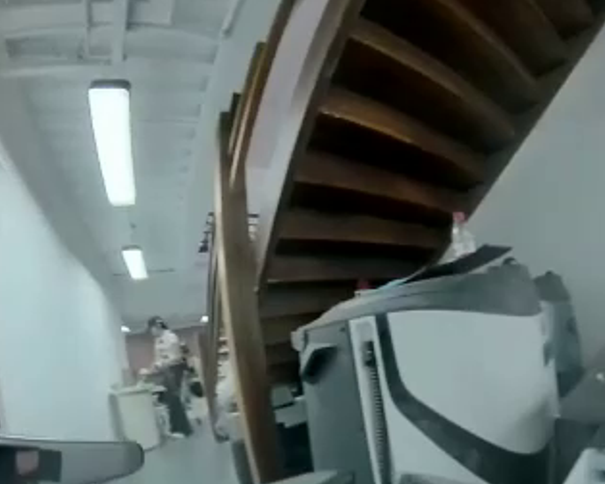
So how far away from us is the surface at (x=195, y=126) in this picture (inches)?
Estimated at 87.2 in.
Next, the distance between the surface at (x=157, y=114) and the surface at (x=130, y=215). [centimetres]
Approximately 140.9 cm.
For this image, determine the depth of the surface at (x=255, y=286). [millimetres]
Estimated at 1514 mm.
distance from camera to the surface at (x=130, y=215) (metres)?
Estimated at 3.071 m.
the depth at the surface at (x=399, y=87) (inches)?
I'd say 46.7 in.
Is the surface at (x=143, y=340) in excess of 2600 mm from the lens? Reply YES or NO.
YES
